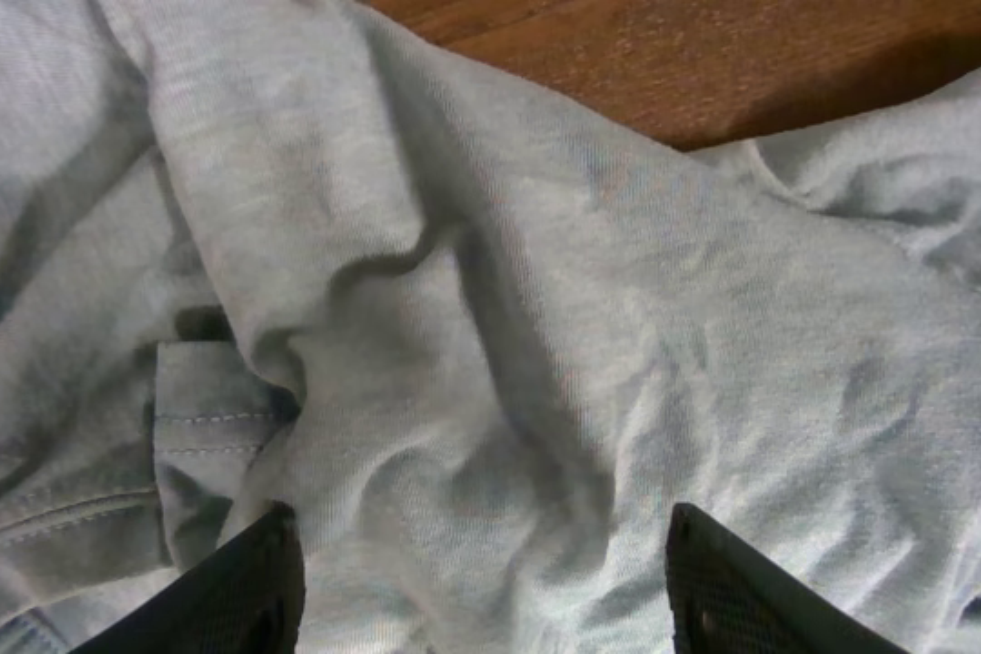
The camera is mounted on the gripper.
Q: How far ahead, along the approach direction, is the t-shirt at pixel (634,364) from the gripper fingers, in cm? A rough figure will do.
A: 3
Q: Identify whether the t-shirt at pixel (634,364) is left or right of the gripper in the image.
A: right
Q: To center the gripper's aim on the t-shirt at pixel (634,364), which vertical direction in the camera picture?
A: up
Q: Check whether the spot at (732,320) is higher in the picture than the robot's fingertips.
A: yes
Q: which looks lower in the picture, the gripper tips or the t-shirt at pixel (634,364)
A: the gripper tips
